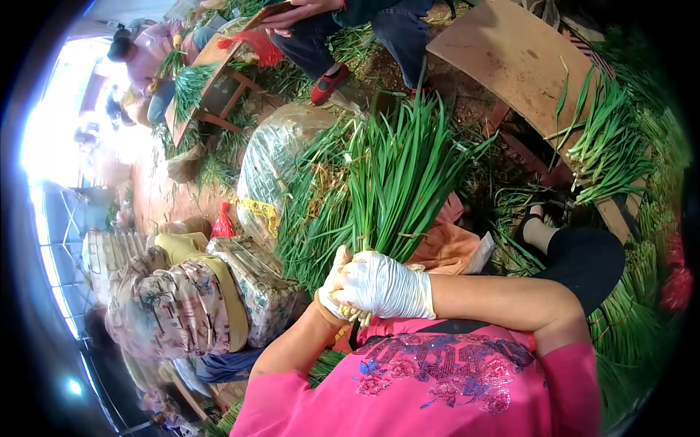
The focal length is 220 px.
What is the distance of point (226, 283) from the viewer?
71.9 cm

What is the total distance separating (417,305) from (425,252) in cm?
14.3

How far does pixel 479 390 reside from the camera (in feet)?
0.480

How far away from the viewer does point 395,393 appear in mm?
161

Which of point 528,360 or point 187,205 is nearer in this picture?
point 528,360

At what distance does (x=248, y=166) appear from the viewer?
2.607ft

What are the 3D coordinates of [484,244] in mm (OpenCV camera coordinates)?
(294, 58, 462)

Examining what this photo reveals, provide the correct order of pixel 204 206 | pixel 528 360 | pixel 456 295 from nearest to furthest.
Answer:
pixel 528 360 < pixel 456 295 < pixel 204 206

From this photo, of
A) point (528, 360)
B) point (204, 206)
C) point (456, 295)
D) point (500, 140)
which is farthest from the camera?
point (204, 206)

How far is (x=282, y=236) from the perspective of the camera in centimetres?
80.7

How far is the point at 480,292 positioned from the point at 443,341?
7.8cm

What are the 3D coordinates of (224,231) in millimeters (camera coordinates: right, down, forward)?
(-756, 71, 1110)

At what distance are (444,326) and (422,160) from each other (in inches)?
11.08

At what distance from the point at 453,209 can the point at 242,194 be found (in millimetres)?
783

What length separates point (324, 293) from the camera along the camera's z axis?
326 mm

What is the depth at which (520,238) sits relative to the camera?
619mm

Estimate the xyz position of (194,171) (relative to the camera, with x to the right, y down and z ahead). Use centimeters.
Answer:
(-119.7, -35.4, 129.8)

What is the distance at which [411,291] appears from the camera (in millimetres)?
279

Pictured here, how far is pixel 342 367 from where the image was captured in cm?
22.4

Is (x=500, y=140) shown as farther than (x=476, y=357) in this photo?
Yes

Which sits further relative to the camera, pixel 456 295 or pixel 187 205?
pixel 187 205

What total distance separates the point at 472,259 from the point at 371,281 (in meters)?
0.249

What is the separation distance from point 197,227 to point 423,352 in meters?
1.396
